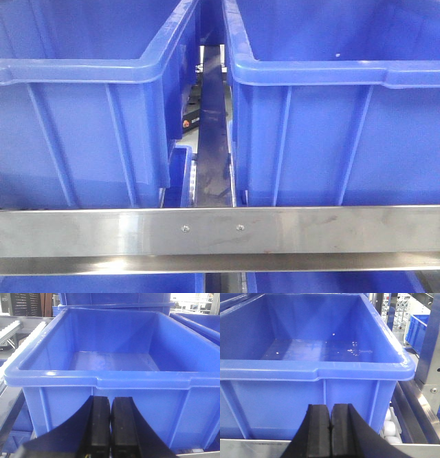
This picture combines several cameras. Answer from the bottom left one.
Query: Of the empty blue bin located at (110, 358) and the point at (169, 418), is the latter farther from the camera?
Options: No | Yes
Result: No
Query: What's the range from the camera to the point at (218, 361)?
Options: 0.30 meters | 0.48 meters
Result: 0.30 meters
Query: Quick one: depth of the point at (78, 445)?
Options: 0.12 meters | 0.06 meters
Result: 0.06 meters
Query: Between the point at (119, 439) and the empty blue bin located at (110, 358), how far is it?
Options: 1.15 meters | 0.57 meters
Result: 0.57 meters
Query: If you measured straight from the point at (78, 445) to the point at (125, 362) with a ruler, what would you get?
Options: 0.56 meters | 1.21 meters
Result: 0.56 meters
Query: The point at (119, 439) nearer to the lens than the point at (125, 362)?
Options: Yes | No
Result: Yes
Query: Which is nearer in depth, the point at (156, 335) or the point at (178, 331)?
Options: the point at (156, 335) | the point at (178, 331)
Result: the point at (178, 331)
Query: How long would a straight line from the point at (218, 361) to the point at (178, 331) be?
Options: 0.08 meters | 0.02 meters | 0.16 meters | 0.04 meters
Result: 0.16 meters
